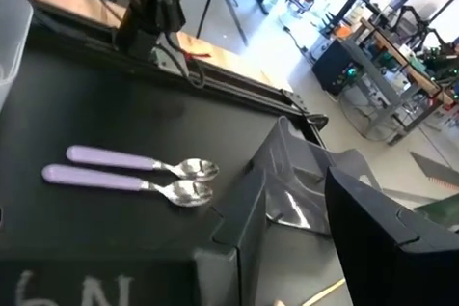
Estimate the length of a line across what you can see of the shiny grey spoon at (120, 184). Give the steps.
True span ≈ 16.5 cm
Edges: (43, 175), (211, 196)
Apparent span = sqrt((211 - 43)^2 + (196 - 175)^2) = 169 px
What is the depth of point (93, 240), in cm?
26.9
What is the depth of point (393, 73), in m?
3.52
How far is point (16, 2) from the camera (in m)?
0.30
